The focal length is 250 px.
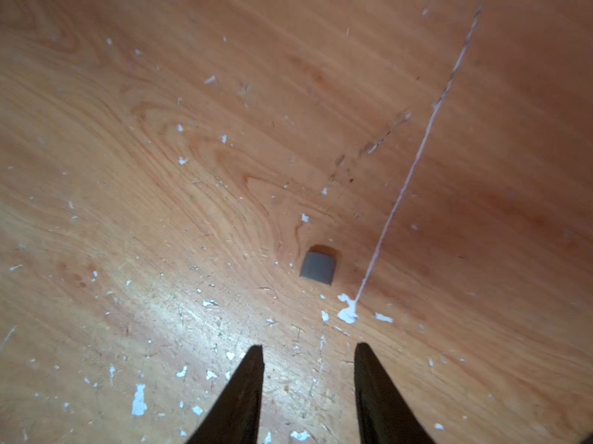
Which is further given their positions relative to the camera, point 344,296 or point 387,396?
point 344,296

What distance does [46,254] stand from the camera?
167mm

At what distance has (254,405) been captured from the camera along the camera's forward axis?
0.08 meters

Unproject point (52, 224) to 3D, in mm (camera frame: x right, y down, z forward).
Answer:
(-152, 1, 165)

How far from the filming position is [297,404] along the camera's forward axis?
0.15m

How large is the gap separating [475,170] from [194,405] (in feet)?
0.70

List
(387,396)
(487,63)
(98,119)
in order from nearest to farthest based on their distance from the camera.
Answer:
(387,396), (487,63), (98,119)

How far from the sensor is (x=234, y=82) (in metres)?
0.15

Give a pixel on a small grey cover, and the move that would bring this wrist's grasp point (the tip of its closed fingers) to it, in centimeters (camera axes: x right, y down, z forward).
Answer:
(318, 269), offset (0.7, -2.4, 4.7)

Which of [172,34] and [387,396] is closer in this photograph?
[387,396]

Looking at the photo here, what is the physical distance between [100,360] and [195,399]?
0.213 ft

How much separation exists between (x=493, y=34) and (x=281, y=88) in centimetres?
12.3

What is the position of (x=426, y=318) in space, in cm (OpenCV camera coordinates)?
(7.7, 5.3, 14.3)

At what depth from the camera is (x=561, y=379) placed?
137mm

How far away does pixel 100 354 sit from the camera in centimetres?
16.7

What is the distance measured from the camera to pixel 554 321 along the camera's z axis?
0.445 feet

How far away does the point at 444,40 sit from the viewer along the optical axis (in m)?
0.13

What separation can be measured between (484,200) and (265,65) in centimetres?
14.6
